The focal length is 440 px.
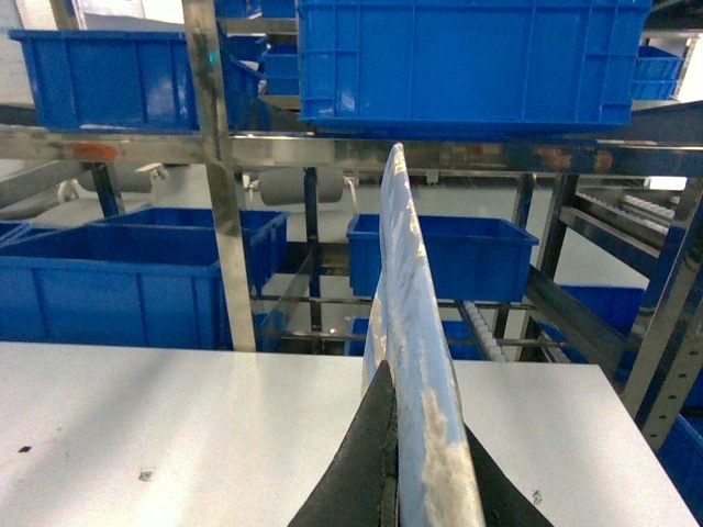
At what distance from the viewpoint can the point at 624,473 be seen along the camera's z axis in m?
0.528

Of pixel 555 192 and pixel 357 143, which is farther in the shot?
pixel 555 192

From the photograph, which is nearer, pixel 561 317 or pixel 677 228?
pixel 677 228

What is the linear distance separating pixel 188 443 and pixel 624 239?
0.911 m

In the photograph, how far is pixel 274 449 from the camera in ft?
1.801

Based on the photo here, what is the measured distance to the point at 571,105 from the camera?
52.2cm

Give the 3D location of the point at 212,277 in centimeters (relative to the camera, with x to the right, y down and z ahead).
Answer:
(-25.0, 0.7, 74.4)

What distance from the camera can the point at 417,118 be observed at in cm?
53.0

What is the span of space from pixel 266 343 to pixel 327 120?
0.449m

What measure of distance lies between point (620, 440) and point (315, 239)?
958mm

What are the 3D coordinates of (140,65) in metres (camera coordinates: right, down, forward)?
(-0.399, -0.377, 0.794)

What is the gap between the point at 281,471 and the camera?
522 mm

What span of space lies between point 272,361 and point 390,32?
0.485 metres

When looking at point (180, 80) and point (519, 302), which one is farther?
point (519, 302)

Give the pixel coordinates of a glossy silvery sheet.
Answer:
(408, 287)

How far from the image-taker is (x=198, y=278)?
0.742 metres

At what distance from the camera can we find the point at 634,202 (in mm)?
1278

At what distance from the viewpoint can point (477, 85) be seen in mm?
519
